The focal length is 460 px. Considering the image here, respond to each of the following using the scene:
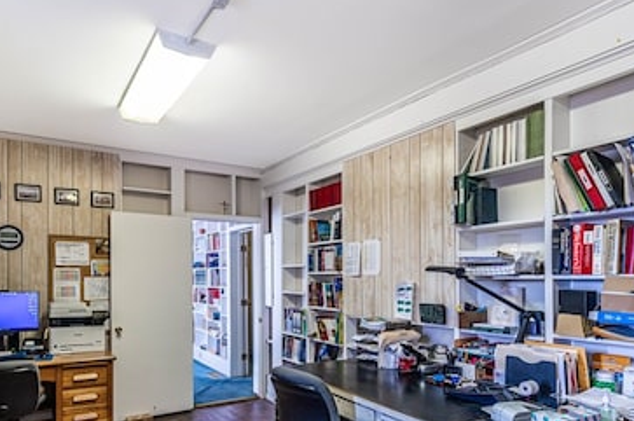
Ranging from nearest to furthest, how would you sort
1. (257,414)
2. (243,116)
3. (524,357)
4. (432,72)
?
(524,357)
(432,72)
(243,116)
(257,414)

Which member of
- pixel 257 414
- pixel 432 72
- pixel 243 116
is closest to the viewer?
pixel 432 72

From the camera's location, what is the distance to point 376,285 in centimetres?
365

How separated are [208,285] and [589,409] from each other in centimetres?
599

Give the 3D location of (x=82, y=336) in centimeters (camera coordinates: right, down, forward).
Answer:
(-204, 110, 389)

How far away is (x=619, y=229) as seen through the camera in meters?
2.27

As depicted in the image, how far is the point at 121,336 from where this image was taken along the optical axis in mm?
4296

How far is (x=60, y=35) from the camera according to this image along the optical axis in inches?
99.7

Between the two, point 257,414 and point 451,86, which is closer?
point 451,86

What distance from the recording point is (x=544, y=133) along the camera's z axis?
8.70ft

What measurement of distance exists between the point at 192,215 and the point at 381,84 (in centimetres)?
259

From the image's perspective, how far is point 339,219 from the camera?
14.2 feet

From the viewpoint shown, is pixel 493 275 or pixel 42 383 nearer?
pixel 493 275

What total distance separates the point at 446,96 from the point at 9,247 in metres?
3.80

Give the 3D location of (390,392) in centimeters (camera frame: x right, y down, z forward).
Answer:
(40, 100, 245)

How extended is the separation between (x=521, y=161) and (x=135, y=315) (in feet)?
11.9

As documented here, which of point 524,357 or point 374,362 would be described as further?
point 374,362

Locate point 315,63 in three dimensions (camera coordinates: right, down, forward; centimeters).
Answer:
(-2, -86, 292)

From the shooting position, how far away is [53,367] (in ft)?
11.1

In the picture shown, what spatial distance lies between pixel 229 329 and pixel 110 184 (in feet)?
8.53

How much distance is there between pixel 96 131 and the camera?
4.11 meters

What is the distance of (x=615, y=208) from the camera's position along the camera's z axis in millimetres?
2265

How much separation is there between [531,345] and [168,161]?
386 cm
